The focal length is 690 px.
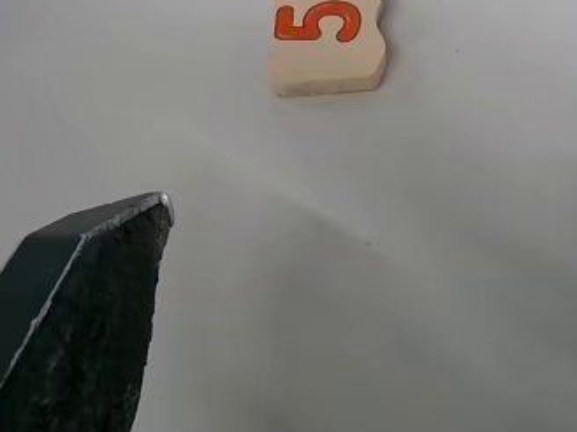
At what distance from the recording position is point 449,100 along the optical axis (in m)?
0.143

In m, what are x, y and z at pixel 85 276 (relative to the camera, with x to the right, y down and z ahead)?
(-0.021, 0.006, 0.074)

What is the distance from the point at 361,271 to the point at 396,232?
0.034 feet

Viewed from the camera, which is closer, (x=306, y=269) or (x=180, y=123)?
(x=306, y=269)

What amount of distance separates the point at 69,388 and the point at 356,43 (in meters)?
0.109

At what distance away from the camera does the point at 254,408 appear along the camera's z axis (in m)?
0.113

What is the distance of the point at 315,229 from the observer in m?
0.131

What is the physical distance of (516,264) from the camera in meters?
0.119

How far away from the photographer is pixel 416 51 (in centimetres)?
15.2

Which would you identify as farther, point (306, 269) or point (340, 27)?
point (340, 27)

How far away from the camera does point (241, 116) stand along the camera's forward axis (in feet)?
0.495

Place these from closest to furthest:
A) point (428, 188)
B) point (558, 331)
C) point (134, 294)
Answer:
point (134, 294) < point (558, 331) < point (428, 188)

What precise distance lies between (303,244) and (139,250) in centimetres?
4.3

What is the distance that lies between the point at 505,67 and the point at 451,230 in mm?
44

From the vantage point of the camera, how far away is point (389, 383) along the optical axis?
0.112 meters

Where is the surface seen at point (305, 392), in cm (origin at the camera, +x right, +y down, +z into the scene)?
(0.3, 2.9, 11.3)

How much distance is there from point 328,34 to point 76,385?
0.109 m

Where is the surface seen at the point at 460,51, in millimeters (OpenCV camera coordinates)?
(39, -37, 150)

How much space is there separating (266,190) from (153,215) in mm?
41

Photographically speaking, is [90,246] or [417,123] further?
[417,123]

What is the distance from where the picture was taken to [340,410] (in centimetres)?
11.1

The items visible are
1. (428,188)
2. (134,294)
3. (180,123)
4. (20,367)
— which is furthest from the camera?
(180,123)

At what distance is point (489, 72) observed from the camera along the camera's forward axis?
145 mm
